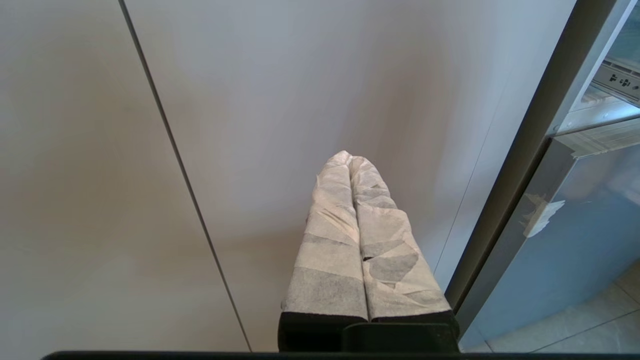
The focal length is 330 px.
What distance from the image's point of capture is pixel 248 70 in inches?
12.47

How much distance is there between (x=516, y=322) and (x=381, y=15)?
106.6cm

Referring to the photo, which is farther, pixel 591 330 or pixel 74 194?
pixel 591 330

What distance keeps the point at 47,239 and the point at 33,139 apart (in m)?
0.134

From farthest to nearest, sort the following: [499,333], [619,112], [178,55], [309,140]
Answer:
[499,333], [619,112], [309,140], [178,55]

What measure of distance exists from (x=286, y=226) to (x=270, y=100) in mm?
208

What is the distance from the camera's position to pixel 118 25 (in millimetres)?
259

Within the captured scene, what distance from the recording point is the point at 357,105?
388 millimetres

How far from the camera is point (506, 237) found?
670mm

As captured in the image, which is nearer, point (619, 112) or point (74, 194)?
point (74, 194)

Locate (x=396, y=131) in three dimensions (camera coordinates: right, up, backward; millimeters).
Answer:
(105, 71, -437)

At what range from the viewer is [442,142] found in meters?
0.483

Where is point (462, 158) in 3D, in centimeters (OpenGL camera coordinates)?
(23.4, 4.2, -52.6)

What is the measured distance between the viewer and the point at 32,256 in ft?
1.219

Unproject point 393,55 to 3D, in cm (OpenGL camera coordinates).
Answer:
(8.3, 14.3, -35.9)

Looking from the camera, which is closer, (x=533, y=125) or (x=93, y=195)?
(x=93, y=195)

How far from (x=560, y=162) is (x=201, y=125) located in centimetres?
53.7

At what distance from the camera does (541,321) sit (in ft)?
3.550

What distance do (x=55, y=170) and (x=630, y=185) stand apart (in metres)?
0.884

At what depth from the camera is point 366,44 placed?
0.340 m

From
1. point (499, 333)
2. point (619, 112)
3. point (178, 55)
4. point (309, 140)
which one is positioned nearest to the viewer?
point (178, 55)

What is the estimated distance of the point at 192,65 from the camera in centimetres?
29.7

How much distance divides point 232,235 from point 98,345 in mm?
297
